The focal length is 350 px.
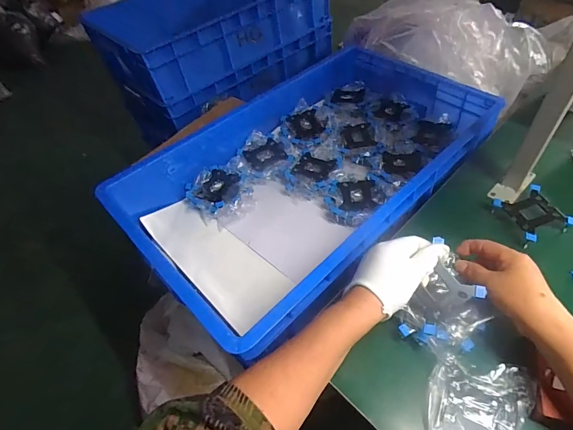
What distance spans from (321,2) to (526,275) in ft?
3.659

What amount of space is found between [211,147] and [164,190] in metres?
0.134

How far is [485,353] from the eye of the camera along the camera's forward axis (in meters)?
0.417

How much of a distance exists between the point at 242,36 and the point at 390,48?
450 mm

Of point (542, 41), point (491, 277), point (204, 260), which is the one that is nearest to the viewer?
point (491, 277)

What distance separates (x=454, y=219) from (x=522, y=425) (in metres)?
0.290

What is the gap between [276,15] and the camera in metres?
1.058

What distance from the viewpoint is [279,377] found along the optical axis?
0.369 metres

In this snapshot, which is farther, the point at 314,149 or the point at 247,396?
the point at 314,149

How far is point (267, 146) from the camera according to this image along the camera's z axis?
752 mm

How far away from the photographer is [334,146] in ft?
2.370

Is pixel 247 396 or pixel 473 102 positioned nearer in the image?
pixel 247 396

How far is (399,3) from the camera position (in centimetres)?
93.3

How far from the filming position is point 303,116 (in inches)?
30.64

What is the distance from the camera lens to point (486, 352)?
419 mm

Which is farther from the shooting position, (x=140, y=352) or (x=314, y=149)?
(x=140, y=352)

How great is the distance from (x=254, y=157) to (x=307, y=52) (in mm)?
673

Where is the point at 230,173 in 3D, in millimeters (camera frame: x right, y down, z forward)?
(-109, -82, 709)

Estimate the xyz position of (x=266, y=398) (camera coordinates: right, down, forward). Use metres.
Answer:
(-0.019, 0.184, 0.358)

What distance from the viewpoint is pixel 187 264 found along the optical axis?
61.7 centimetres

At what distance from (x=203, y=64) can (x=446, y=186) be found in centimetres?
73.9

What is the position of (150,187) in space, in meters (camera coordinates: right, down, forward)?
(-0.256, -0.053, 0.696)

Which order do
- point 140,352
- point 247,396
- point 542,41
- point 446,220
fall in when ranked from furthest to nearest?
point 140,352 → point 542,41 → point 446,220 → point 247,396
